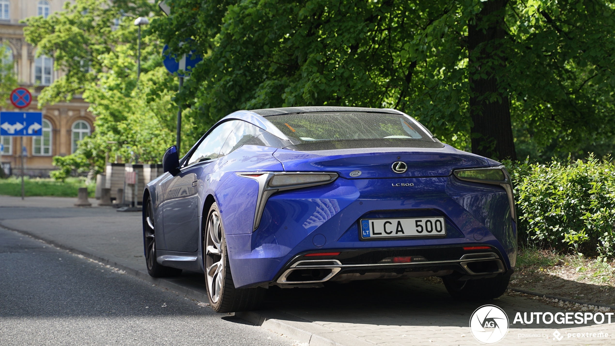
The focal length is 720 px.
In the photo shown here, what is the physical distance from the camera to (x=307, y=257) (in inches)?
178

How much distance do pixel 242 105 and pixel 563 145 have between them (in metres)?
6.01

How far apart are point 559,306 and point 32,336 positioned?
3757 mm

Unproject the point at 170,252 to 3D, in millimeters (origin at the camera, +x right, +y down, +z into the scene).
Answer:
(-1289, 744, 6730)

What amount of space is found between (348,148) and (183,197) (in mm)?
2014

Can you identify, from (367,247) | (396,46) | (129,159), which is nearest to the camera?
(367,247)

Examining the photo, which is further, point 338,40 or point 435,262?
point 338,40

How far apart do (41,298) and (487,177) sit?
4080 millimetres

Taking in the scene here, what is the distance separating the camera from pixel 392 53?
12.2 meters

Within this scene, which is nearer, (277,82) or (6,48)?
(277,82)

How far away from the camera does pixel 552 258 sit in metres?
6.72

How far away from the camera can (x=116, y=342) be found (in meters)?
4.59

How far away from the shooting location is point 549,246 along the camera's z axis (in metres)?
7.10

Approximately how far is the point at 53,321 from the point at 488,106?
7078 millimetres

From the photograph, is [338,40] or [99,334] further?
[338,40]

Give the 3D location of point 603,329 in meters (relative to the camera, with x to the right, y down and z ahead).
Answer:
(1.79, 0.94, 4.32)

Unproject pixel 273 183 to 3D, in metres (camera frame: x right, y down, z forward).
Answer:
(-0.22, 0.07, 4.60)

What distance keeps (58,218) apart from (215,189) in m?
13.7

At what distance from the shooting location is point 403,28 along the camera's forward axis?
1189 centimetres

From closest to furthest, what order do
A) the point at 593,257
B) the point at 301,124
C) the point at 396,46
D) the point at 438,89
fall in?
the point at 301,124, the point at 593,257, the point at 438,89, the point at 396,46

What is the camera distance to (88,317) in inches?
216

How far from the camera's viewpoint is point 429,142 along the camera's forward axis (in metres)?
5.30

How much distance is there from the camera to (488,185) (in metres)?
4.83
